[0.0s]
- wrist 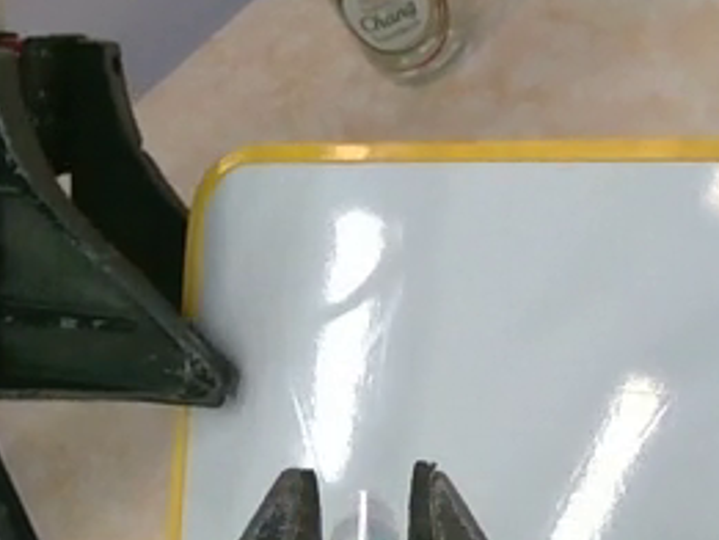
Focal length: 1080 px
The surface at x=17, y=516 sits 565 mm from the camera.
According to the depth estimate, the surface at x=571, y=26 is 594 mm from the camera.
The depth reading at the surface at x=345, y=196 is 315 mm.
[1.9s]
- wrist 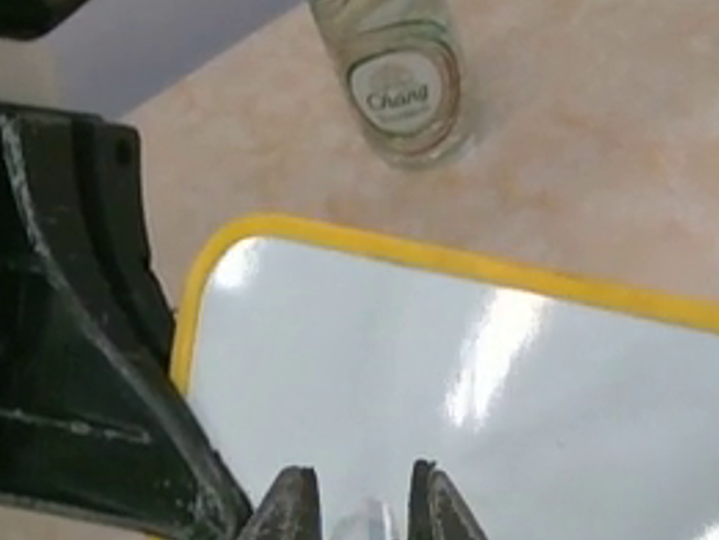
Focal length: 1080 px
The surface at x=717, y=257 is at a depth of 481 mm.
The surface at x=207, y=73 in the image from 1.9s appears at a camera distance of 719 mm.
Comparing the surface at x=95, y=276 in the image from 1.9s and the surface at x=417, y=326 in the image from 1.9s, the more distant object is the surface at x=95, y=276 in the image from 1.9s.
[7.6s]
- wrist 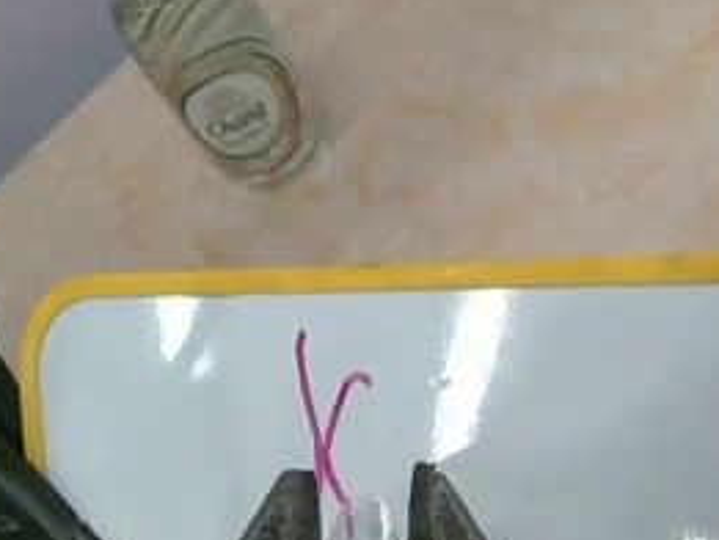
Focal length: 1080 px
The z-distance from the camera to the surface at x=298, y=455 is 234 mm.
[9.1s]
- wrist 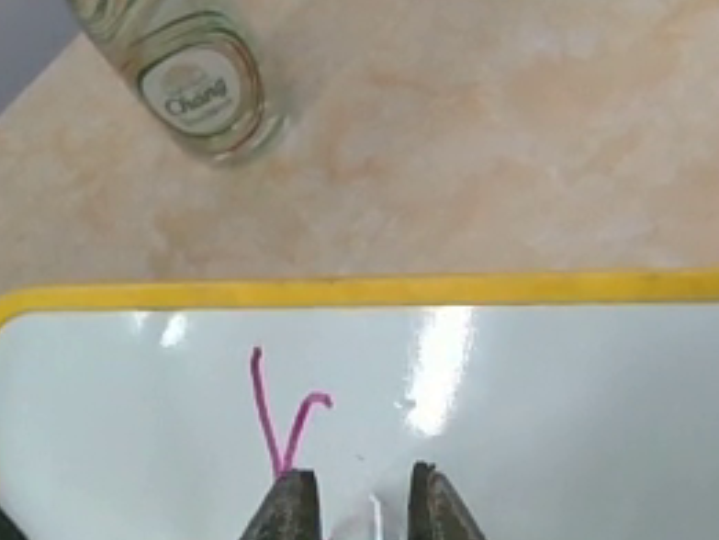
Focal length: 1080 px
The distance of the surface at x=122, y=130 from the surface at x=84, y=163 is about 29 mm.
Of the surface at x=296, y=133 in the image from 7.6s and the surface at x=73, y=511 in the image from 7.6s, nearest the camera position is the surface at x=73, y=511 in the image from 7.6s.
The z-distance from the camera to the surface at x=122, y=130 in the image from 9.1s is 625 mm.
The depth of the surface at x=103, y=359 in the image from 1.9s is 276 mm.
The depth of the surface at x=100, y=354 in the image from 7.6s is 262 mm.
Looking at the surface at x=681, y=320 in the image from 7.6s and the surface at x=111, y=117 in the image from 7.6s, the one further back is the surface at x=111, y=117 in the image from 7.6s.
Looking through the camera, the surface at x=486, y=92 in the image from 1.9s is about 614 mm away.
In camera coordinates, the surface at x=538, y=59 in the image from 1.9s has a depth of 619 mm.
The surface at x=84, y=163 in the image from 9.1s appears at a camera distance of 622 mm.
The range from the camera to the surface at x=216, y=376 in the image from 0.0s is 325 mm.
